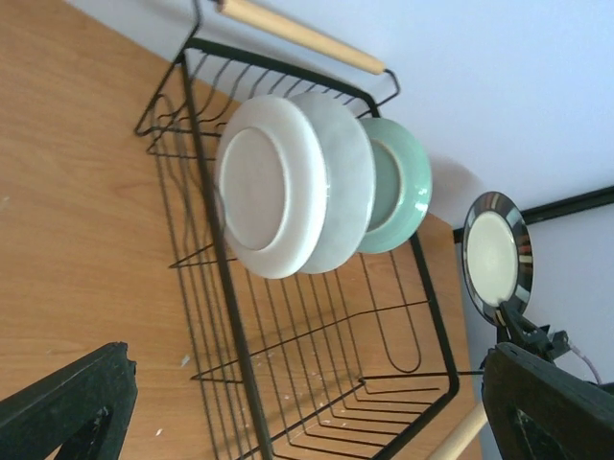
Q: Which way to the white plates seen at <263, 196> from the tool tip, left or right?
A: left
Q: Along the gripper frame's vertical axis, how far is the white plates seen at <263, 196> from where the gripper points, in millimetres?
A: down 60 mm
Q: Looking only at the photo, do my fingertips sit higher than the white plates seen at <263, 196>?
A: no
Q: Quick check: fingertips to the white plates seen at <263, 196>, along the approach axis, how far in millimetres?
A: about 299 mm
